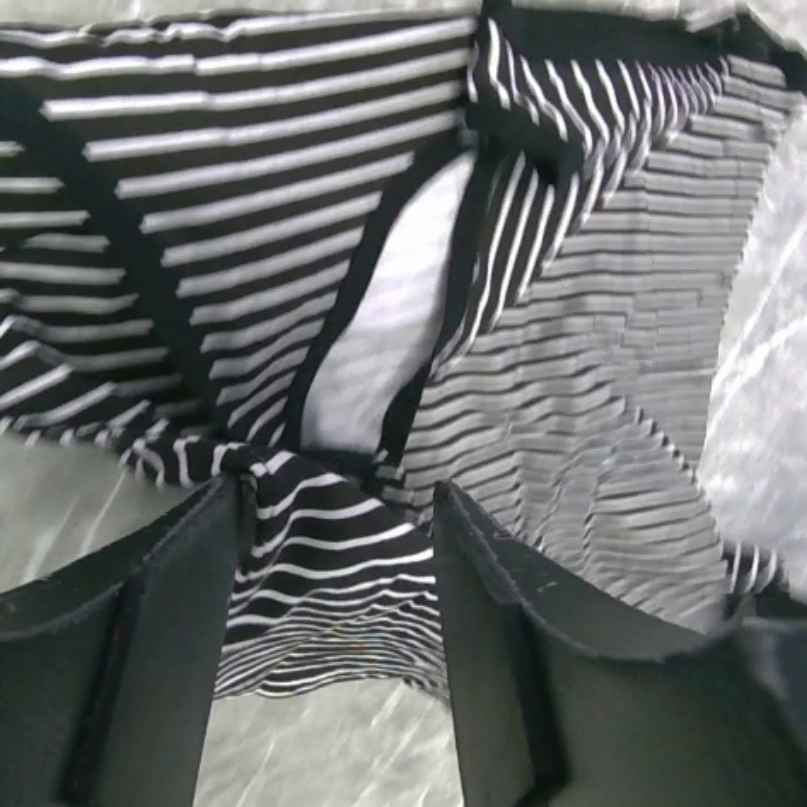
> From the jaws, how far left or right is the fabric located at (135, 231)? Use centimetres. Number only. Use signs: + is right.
-6
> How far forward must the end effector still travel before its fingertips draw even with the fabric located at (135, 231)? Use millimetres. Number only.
88
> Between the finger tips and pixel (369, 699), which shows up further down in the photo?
pixel (369, 699)
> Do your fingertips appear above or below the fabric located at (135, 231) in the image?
below
